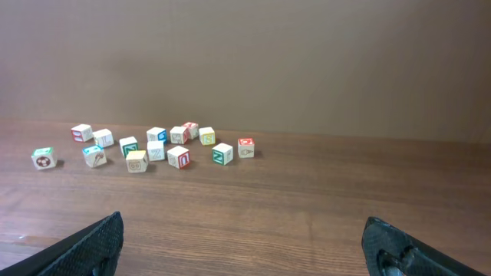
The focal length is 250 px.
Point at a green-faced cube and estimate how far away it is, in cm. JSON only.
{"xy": [43, 156], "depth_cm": 45.5}
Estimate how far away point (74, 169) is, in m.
0.463
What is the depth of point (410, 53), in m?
0.527
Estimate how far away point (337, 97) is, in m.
0.583
